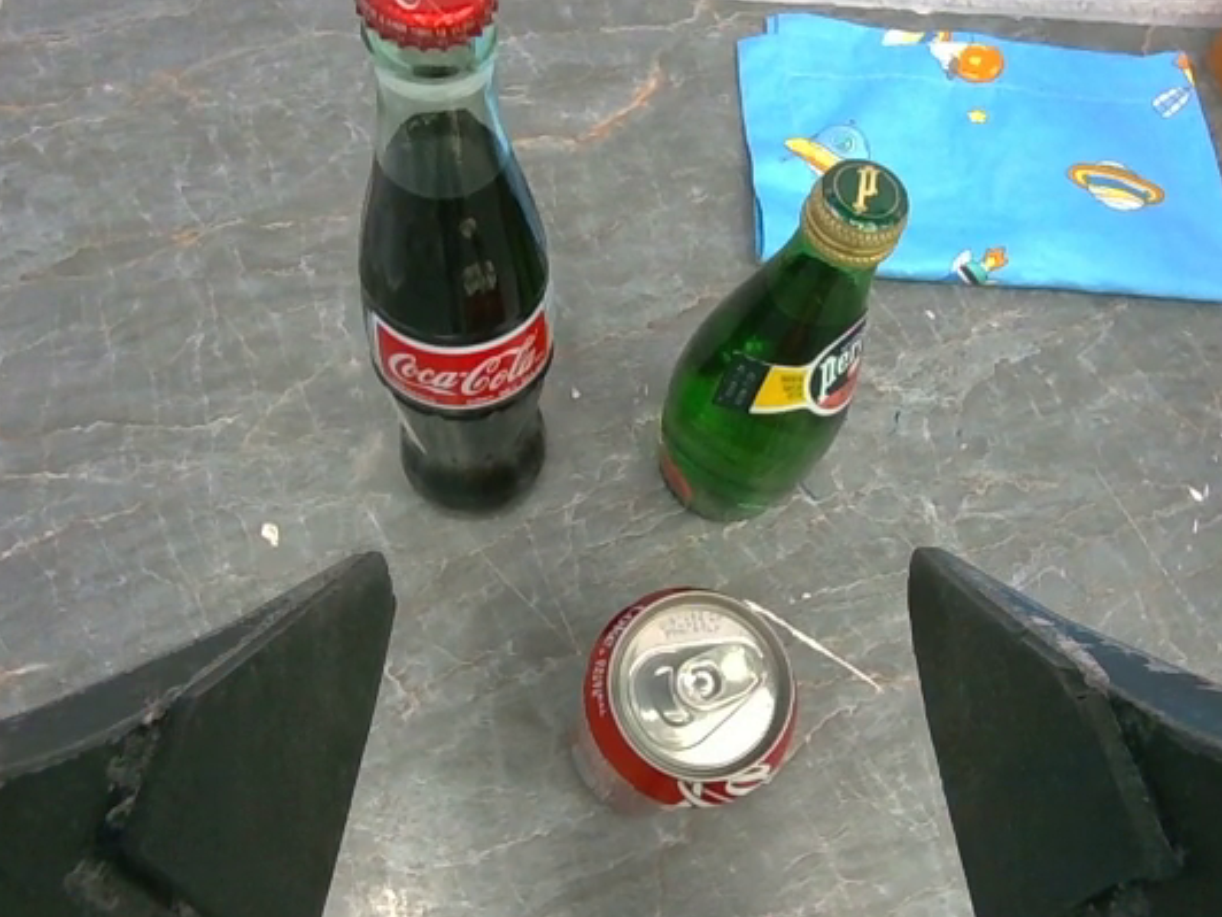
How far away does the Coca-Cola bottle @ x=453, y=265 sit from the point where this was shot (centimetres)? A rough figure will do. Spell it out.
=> twenty-three centimetres
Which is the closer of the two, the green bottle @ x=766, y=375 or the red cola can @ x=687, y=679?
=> the red cola can
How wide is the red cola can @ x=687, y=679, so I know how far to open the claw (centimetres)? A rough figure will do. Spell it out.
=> six centimetres
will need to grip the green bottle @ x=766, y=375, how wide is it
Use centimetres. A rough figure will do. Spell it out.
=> five centimetres
